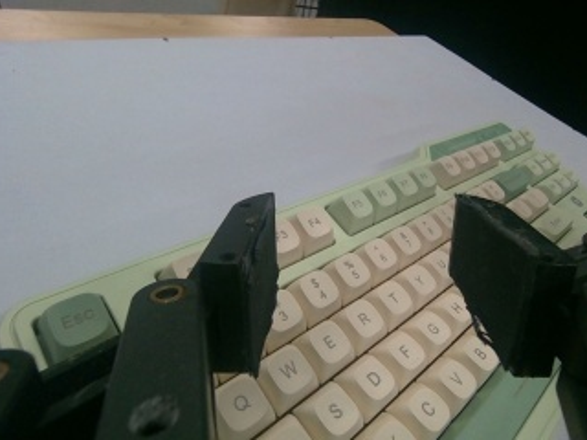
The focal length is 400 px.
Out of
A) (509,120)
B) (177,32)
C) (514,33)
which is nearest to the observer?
(177,32)

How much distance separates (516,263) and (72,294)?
0.426ft

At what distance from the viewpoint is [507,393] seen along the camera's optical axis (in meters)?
0.15

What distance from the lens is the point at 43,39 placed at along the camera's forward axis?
31.9 cm

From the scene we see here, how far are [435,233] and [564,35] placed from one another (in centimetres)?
82.4

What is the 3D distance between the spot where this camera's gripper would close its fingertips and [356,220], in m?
0.08

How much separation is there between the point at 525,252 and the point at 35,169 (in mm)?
223

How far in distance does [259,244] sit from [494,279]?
0.172ft

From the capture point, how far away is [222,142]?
0.27 metres

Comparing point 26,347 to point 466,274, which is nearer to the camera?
point 466,274

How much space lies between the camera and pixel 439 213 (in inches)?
8.10

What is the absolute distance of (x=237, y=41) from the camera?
0.39m

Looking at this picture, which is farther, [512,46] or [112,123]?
[512,46]

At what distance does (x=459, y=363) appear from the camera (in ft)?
0.49

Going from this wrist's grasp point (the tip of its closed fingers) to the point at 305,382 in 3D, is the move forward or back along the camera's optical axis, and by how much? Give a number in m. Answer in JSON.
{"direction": "forward", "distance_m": 0.019}

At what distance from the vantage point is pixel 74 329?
0.12 metres

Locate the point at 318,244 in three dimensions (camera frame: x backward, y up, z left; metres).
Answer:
(-0.172, -0.011, -0.011)

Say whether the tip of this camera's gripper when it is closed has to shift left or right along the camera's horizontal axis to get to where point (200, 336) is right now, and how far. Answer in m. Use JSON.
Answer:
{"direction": "left", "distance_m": 0.033}

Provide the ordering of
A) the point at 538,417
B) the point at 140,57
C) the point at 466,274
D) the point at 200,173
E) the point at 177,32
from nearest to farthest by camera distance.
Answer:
the point at 466,274 < the point at 538,417 < the point at 200,173 < the point at 140,57 < the point at 177,32

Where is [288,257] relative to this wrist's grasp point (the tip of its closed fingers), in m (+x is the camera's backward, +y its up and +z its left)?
(-0.051, -0.013, 0.020)

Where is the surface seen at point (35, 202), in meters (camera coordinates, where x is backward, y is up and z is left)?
(-0.194, 0.008, 0.120)

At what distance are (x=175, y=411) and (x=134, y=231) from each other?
6.28 inches

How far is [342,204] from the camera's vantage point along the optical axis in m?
0.19

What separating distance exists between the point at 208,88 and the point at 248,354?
26.7 centimetres

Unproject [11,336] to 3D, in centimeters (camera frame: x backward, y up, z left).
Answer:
(-12.3, -3.4, 8.2)

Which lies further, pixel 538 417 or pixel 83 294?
pixel 538 417

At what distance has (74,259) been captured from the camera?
6.99 inches
